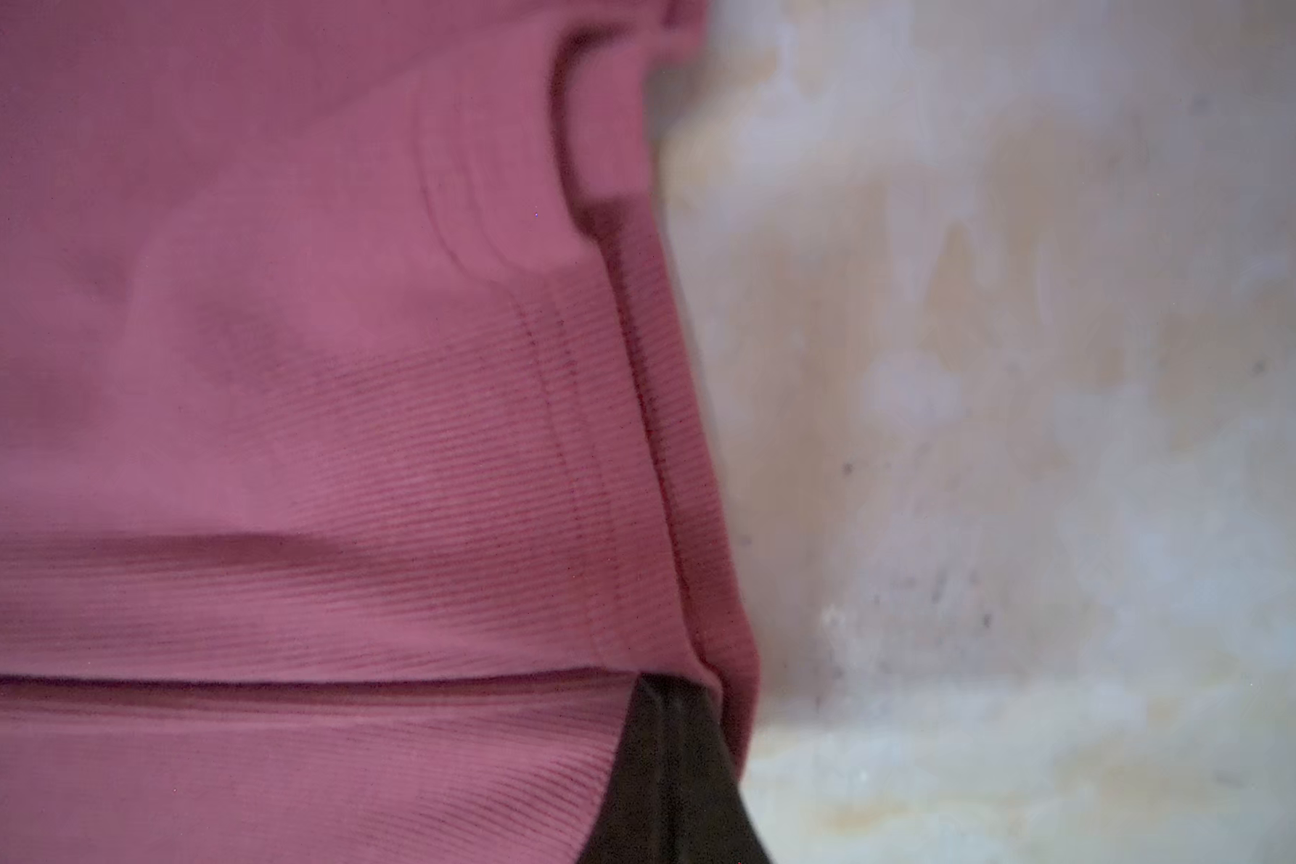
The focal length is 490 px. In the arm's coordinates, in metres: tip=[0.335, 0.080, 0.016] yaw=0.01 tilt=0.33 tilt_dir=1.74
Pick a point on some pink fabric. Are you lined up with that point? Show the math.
Pink fabric: pixel (337, 463)
Where the gripper would land: (664, 681)
Gap right in the image ≈ -0.056 m
Gap up in the image ≈ 0.045 m
Image right, in the arm's axes = (cos(yaw), sin(yaw)) = (cos(0.01), sin(0.01)) = (1.000, 0.010)
Image up, in the arm's axes = (-sin(yaw), cos(yaw)) = (-0.010, 1.000)
Move = gap right × image right + gap up × image up = -0.056 × (1.000, 0.010) + 0.045 × (-0.010, 1.000) = (-0.056, 0.044) m
New position = tip + move = (0.335, 0.080) + (-0.056, 0.044) = (0.279, 0.124) m
Length of the move = √((-0.056)² + 0.044²) = 0.071 m
Lined up (within 0.02 m)? 0.071 ≥ 0.02, so no
